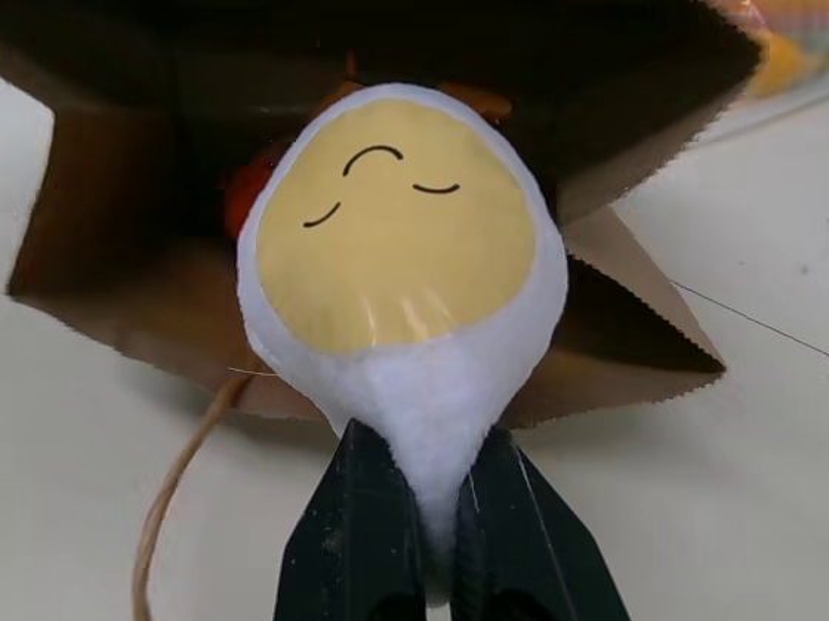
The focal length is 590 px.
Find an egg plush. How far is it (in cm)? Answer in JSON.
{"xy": [404, 265], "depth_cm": 8.8}
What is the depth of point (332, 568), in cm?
6.2
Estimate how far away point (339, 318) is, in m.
0.088
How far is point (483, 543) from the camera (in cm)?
6.4
